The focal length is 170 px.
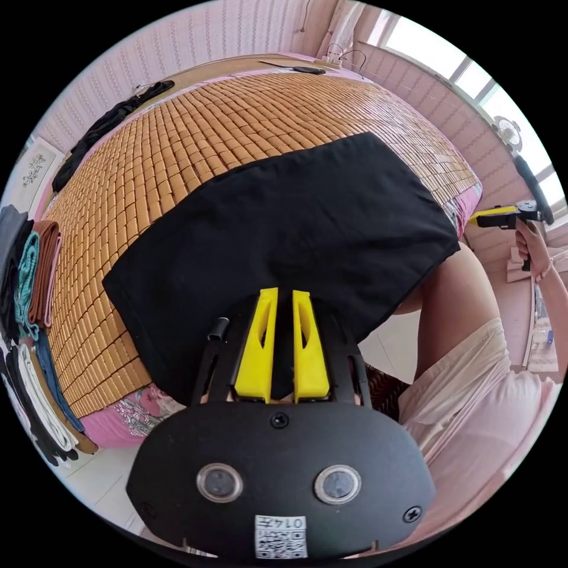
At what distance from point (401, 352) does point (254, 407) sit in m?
1.023

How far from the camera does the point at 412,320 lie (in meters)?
0.813

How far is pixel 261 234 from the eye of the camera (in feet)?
0.611

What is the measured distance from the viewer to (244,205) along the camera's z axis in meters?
0.189

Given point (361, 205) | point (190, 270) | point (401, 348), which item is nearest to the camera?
point (190, 270)

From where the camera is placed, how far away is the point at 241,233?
183mm

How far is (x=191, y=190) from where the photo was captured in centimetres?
20.9

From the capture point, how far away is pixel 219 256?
0.174 meters

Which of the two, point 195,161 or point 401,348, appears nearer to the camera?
point 195,161

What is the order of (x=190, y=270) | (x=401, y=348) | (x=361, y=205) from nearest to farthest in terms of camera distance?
(x=190, y=270)
(x=361, y=205)
(x=401, y=348)

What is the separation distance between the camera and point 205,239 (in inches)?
6.86

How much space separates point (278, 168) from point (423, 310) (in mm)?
439

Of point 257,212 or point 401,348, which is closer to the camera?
point 257,212

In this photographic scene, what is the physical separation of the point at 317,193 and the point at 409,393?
38.6 centimetres

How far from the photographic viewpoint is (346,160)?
0.228m

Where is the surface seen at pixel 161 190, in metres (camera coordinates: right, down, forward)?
(-0.218, -0.168, 0.206)

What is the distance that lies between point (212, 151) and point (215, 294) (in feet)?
0.920

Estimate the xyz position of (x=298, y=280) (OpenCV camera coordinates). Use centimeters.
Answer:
(1.2, -0.9, 18.3)

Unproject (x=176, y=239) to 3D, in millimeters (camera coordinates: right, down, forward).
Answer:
(-136, -59, 169)

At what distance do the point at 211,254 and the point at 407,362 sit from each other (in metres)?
1.089

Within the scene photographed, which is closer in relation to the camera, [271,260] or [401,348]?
[271,260]

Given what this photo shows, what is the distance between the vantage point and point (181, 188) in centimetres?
20.9

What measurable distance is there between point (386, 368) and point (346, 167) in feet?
3.013
